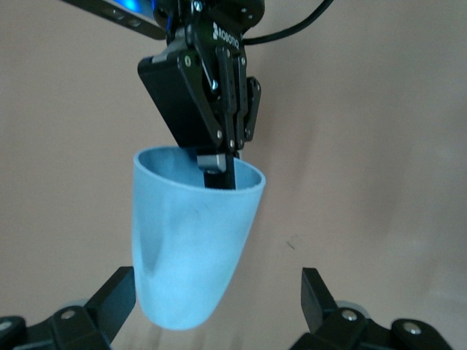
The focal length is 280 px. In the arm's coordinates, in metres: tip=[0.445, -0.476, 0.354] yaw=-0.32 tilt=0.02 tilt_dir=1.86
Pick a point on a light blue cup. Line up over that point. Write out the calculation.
Light blue cup: pixel (192, 227)
Going straight down, the gripper lands at: (220, 268)
Gap right in the image ~ -0.016 m
Gap up in the image ~ 0.032 m
Image right, in the arm's axes = (cos(yaw), sin(yaw)) = (cos(-0.32), sin(-0.32)) = (0.949, -0.315)
Image up, in the arm's axes = (-sin(yaw), cos(yaw)) = (0.315, 0.949)
Move = gap right * image right + gap up * image up = -0.016 * (0.949, -0.315) + 0.032 * (0.315, 0.949) = (-0.005, 0.035) m
Target = tip + move = (0.445, -0.476) + (-0.005, 0.035) = (0.440, -0.441) m
Distance to move = sqrt((-0.005)**2 + 0.035**2) = 0.035 m
Lined up before the move (within 0.02 m)? 0.035 >= 0.02, so no
